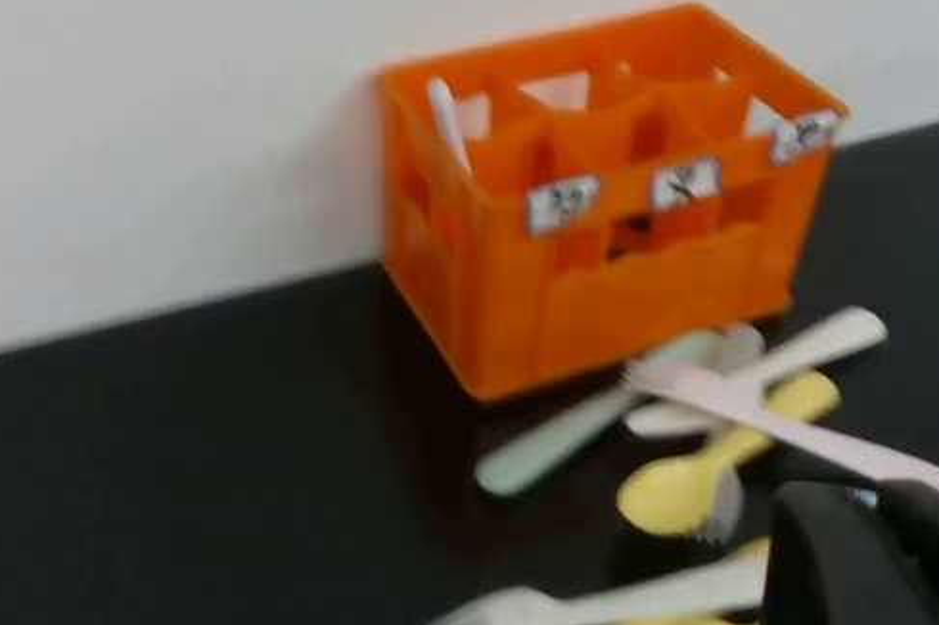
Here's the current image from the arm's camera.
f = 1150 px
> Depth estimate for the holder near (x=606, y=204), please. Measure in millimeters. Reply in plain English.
The camera is 519 mm from the holder near (x=606, y=204).
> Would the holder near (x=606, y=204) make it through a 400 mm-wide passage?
yes
